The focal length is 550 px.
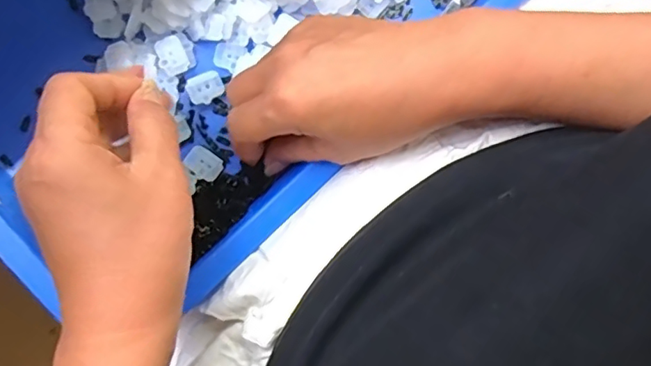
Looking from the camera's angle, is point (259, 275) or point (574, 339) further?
point (259, 275)

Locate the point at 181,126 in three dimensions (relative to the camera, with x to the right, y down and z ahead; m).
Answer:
(-0.087, -0.034, 0.333)

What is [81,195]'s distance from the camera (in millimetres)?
215

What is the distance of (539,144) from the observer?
0.258m

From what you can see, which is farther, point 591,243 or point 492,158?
point 492,158

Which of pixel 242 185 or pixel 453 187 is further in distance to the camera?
pixel 242 185

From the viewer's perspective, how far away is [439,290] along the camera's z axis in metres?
0.186

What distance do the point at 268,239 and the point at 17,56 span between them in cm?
19.8

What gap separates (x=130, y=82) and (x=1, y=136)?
0.394ft

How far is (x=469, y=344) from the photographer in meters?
0.159

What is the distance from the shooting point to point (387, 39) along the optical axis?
263 millimetres

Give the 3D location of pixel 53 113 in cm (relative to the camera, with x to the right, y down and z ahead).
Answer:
(-11.2, -2.9, 22.6)

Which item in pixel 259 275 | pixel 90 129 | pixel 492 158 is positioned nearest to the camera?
pixel 90 129

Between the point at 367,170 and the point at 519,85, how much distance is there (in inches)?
3.58

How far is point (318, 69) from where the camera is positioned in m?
0.261

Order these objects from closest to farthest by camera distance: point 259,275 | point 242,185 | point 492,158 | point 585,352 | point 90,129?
point 585,352, point 90,129, point 492,158, point 259,275, point 242,185

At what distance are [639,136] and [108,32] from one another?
288 mm

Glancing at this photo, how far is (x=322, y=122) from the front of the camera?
0.264m

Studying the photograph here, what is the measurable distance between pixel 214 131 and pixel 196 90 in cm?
2.7

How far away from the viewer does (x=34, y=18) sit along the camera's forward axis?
348 mm

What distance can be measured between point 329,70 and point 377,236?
0.266ft

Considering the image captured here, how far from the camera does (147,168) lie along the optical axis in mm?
237

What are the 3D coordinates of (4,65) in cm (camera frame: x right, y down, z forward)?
(-19.9, -7.3, 33.9)
